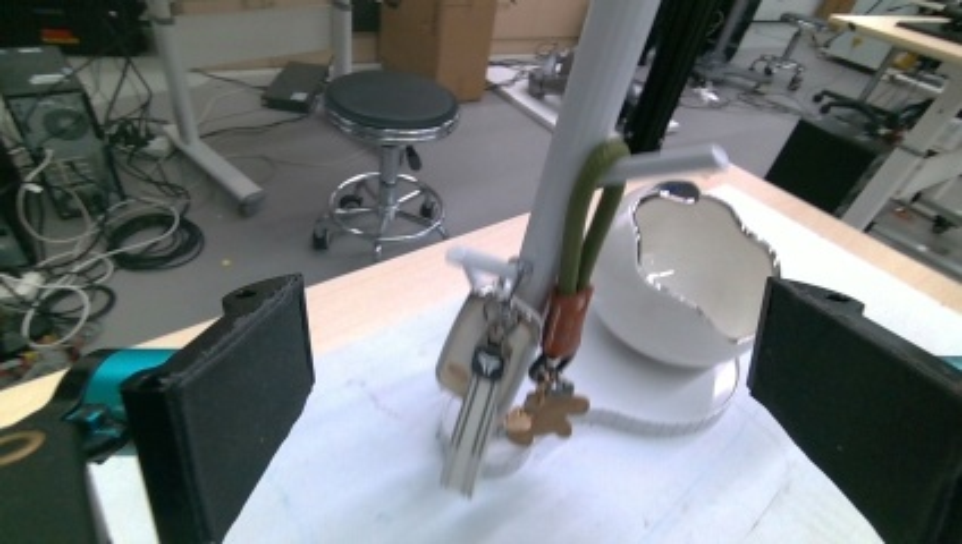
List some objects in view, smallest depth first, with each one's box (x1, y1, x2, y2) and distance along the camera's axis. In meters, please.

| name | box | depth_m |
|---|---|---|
| white metal stand | [517, 0, 660, 308] | 0.149 |
| silver keychain | [438, 252, 540, 496] | 0.217 |
| green cord keychain | [506, 138, 631, 444] | 0.254 |
| white cracked eggshell bowl | [592, 181, 778, 369] | 0.397 |
| black round stool | [313, 70, 458, 258] | 1.079 |
| black computer tower | [0, 141, 36, 272] | 1.114 |
| black computer tower | [0, 48, 123, 218] | 1.142 |
| white metal stand | [147, 0, 265, 215] | 1.507 |
| black computer tower | [765, 118, 892, 215] | 1.872 |
| cardboard box | [379, 0, 497, 102] | 2.075 |
| black office chair | [812, 59, 939, 134] | 3.042 |

